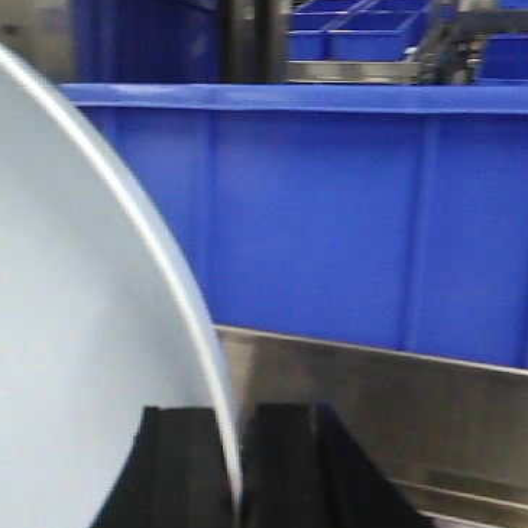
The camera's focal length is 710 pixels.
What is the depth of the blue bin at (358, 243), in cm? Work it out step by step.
Actual size: about 15.5 cm
Opposite edges: (357, 343), (361, 87)
Apparent size = sqrt((361 - 357)^2 + (343 - 87)^2) = 256 px
Distance = focal length * actual size / apparent size = 710 * 15.5 / 256 = 43.0 cm
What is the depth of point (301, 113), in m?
0.41
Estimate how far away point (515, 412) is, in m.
0.41
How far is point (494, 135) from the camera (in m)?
0.38
